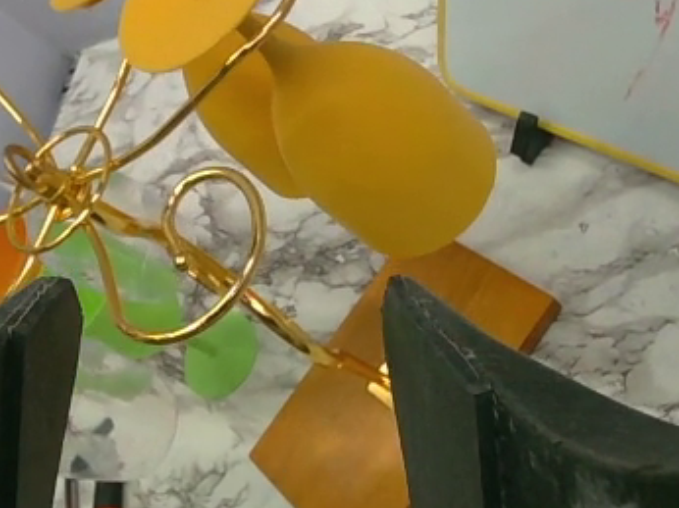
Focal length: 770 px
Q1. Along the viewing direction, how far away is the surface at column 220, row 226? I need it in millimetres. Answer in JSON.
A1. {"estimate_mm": 700}

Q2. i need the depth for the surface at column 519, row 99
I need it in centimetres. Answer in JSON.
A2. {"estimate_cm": 54.8}

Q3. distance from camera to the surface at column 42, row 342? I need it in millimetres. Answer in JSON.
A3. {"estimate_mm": 120}

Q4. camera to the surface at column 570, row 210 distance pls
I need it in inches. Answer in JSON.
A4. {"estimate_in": 21.1}

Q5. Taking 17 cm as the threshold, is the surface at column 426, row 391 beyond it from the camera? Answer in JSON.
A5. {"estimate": false}

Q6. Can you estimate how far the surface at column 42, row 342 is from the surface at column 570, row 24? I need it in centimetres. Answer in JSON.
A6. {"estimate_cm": 44.4}

